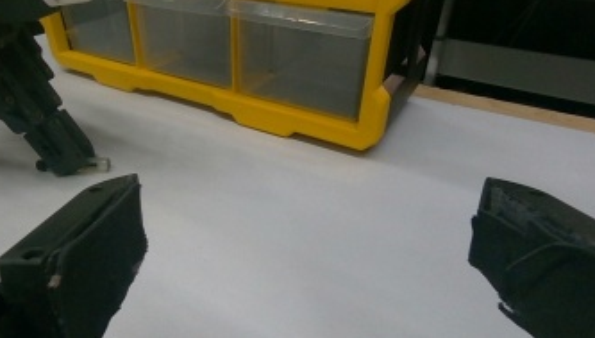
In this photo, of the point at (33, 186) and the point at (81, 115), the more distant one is the point at (81, 115).
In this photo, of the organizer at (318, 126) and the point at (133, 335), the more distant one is the organizer at (318, 126).
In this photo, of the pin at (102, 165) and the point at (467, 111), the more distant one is the point at (467, 111).
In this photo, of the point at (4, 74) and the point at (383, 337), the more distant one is the point at (4, 74).
